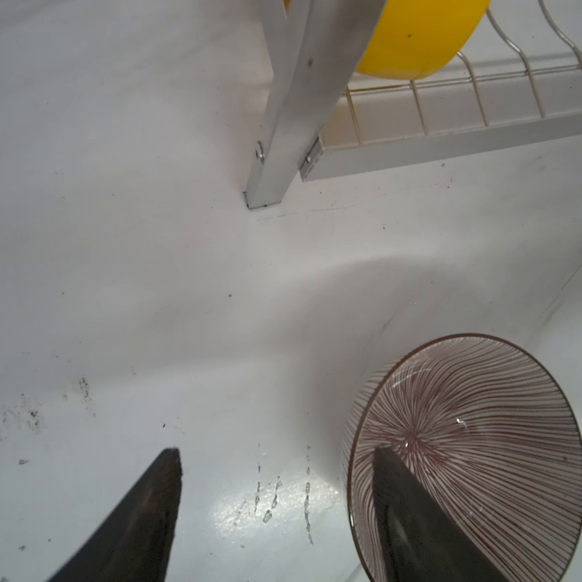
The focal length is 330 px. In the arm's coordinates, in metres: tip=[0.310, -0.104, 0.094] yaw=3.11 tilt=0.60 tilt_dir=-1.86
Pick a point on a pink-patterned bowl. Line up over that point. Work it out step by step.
Pink-patterned bowl: pixel (468, 407)
Spot straight below the gripper: (247, 400)
Offset right in the image ≈ 0.121 m
Offset up in the image ≈ -0.004 m
Image right, in the arm's axes = (cos(yaw), sin(yaw)) = (cos(3.11), sin(3.11)) = (-1.000, 0.032)
Image up, in the arm's axes = (-sin(yaw), cos(yaw)) = (-0.032, -1.000)
Move = offset right × image right + offset up × image up = 0.121 × (-1.000, 0.032) + (-0.004) × (-0.032, -1.000) = (-0.121, 0.008) m
Target = tip + move = (0.310, -0.104) + (-0.121, 0.008) = (0.189, -0.096) m
Distance to move = √((-0.121)² + 0.008²) = 0.121 m
Already lined up (within 0.02 m)? 0.121 ≥ 0.02, so no
